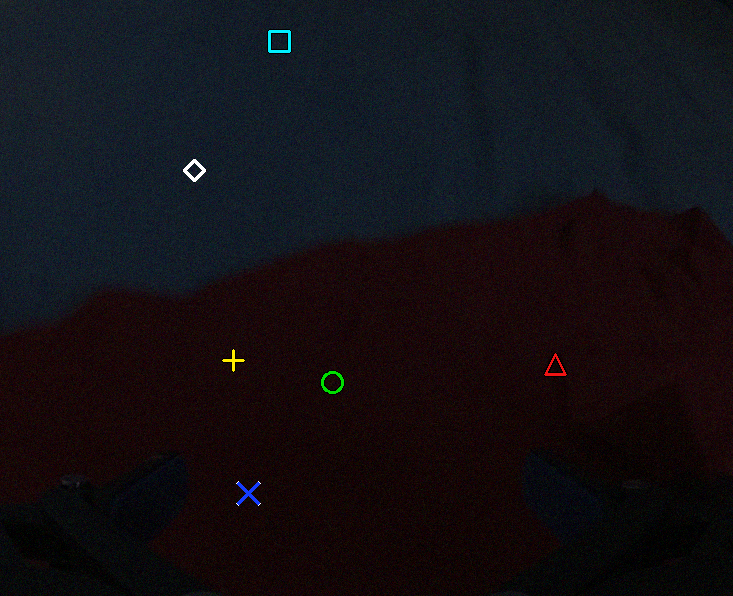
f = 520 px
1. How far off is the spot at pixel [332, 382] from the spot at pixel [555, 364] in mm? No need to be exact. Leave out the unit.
93
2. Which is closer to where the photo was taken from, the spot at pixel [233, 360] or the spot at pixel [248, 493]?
spot at pixel [248, 493]
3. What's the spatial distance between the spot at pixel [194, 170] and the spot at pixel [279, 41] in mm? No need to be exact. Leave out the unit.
190
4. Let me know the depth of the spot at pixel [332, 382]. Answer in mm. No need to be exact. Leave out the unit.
190
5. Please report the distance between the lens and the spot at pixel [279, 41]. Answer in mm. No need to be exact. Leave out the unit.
389
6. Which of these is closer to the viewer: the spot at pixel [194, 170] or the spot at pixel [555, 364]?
spot at pixel [555, 364]
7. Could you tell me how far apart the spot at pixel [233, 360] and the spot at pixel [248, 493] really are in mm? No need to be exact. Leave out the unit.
54
